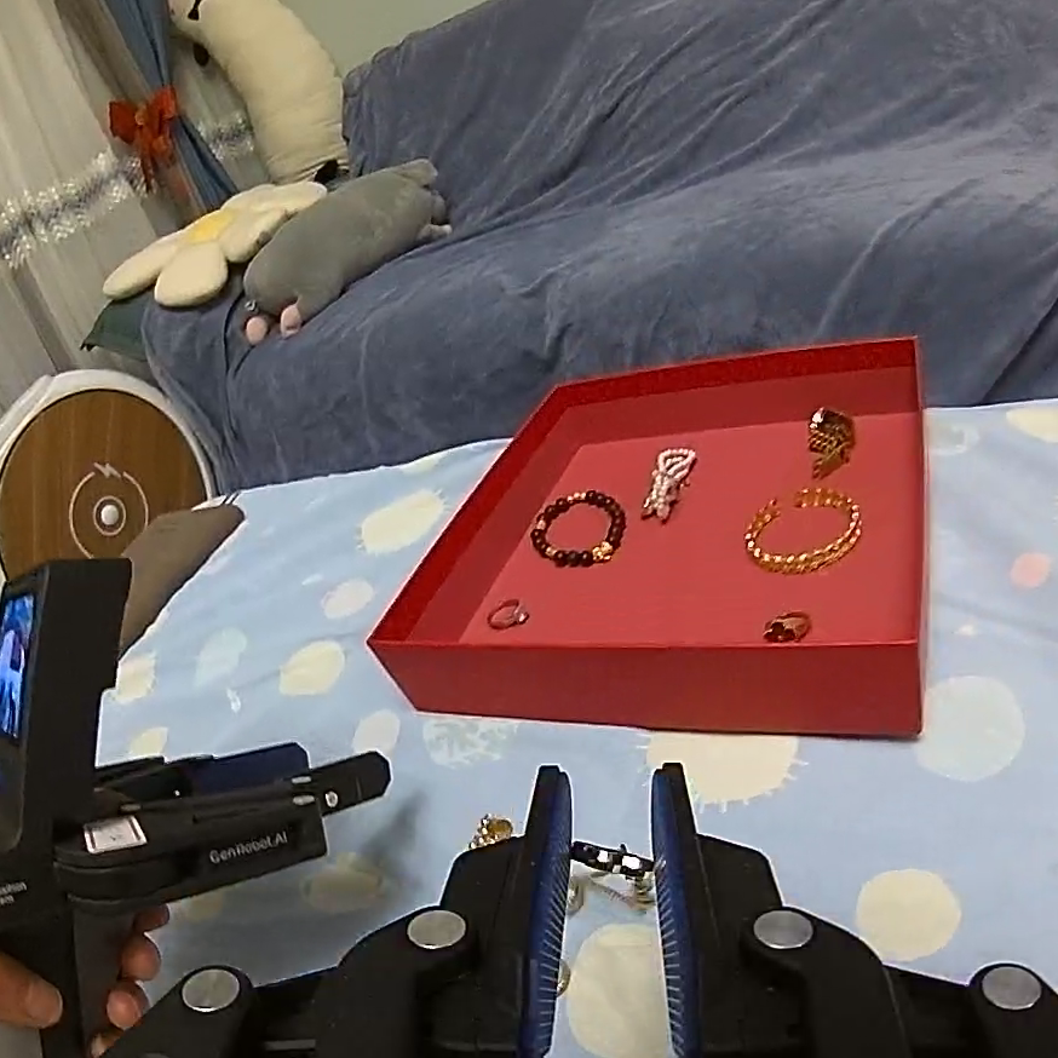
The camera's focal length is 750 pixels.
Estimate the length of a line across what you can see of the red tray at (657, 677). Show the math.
True size ~ 24.5 cm
Opposite edges: (447, 525), (925, 538)
Apparent size = sqrt((925 - 447)**2 + (538 - 525)**2) = 478 px
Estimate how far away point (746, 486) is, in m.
0.41
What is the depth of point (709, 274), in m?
0.82
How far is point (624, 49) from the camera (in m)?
1.06
